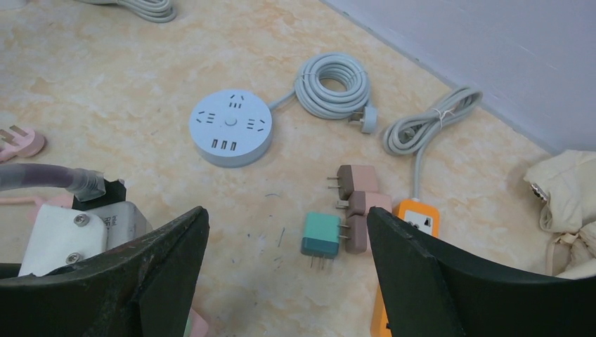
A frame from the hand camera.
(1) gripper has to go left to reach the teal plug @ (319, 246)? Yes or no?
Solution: no
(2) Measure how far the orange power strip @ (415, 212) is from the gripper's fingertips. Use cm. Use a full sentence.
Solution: The distance separating the orange power strip @ (415, 212) from the fingertips is 25.5 cm.
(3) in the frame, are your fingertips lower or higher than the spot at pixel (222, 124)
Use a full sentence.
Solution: In the frame, the fingertips appear lower than the spot at pixel (222, 124).
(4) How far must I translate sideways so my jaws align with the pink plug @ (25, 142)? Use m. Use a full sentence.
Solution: Relative to the jaws, the side-to-side position of the pink plug @ (25, 142) is 0.337 m left.
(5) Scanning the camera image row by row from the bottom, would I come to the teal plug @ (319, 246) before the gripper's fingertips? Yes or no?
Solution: Yes.
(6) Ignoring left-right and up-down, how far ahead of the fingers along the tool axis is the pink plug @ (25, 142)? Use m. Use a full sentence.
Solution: The forward distance from the fingertips along the approach axis to the pink plug @ (25, 142) is 0.190 m.
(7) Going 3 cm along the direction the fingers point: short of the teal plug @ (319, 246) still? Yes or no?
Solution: yes
